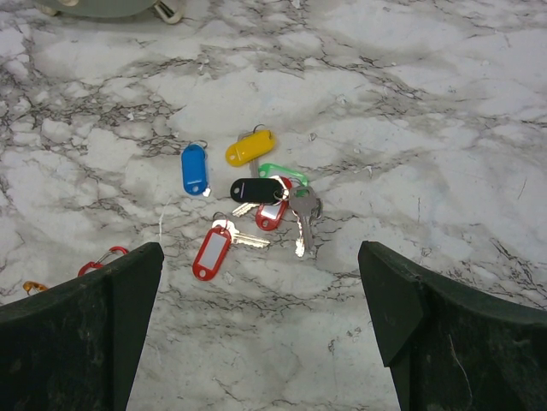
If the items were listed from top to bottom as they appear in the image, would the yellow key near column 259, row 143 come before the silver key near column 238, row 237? yes
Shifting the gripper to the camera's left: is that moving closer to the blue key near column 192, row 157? yes
